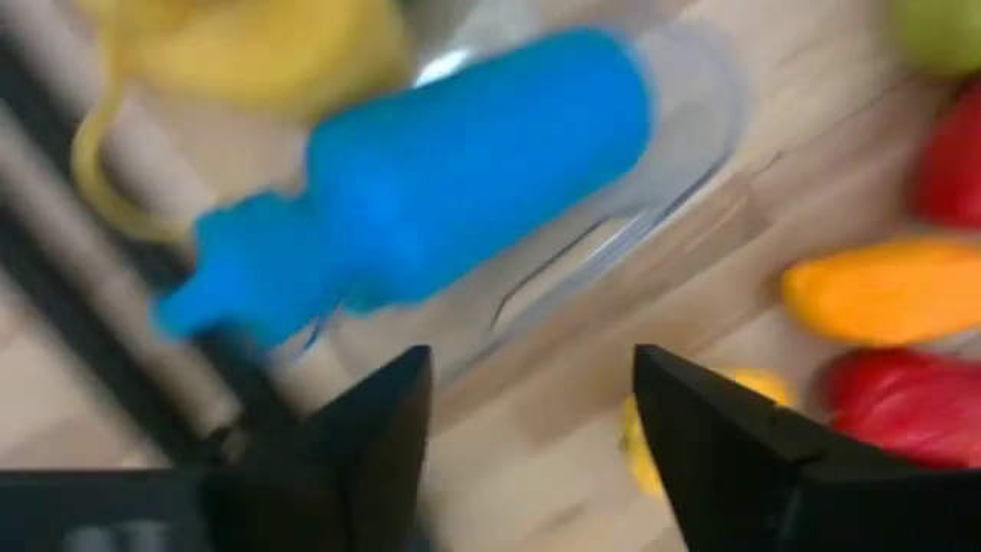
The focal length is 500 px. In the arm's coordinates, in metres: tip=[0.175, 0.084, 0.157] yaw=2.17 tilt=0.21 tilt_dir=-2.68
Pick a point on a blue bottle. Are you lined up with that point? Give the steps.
Blue bottle: at (422, 183)
Going straight down, the gripper lands at: (503, 272)
Error right in the picture ~ -0.031 m
Error up in the picture ~ 0.043 m
Picture right, in the arm's axes = (cos(yaw), sin(yaw)) = (cos(2.17), sin(2.17)) = (-0.564, 0.826)
Picture up, in the arm's axes = (-sin(yaw), cos(yaw)) = (-0.826, -0.564)
Move = error right * picture right + error up * picture up = -0.031 * (-0.564, 0.826) + 0.043 * (-0.826, -0.564) = (-0.018, -0.050) m
New position = tip + move = (0.175, 0.084) + (-0.018, -0.050) = (0.157, 0.034) m
Distance to move = sqrt((-0.018)**2 + (-0.050)**2) = 0.053 m
Lined up (within 0.02 m)? 0.053 >= 0.02, so no
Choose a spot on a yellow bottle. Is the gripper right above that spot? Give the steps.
Yellow bottle: at (252, 31)
Going straight down, the gripper lands at: (503, 272)
Error right in the picture ~ -0.070 m
Error up in the picture ~ 0.080 m
Picture right, in the arm's axes = (cos(yaw), sin(yaw)) = (cos(2.17), sin(2.17)) = (-0.564, 0.826)
Picture up, in the arm's axes = (-sin(yaw), cos(yaw)) = (-0.826, -0.564)
Move = error right * picture right + error up * picture up = -0.070 * (-0.564, 0.826) + 0.080 * (-0.826, -0.564) = (-0.027, -0.103) m
New position = tip + move = (0.175, 0.084) + (-0.027, -0.103) = (0.148, -0.019) m
Distance to move = sqrt((-0.027)**2 + (-0.103)**2) = 0.106 m
Lined up (within 0.02 m)? 0.106 >= 0.02, so no
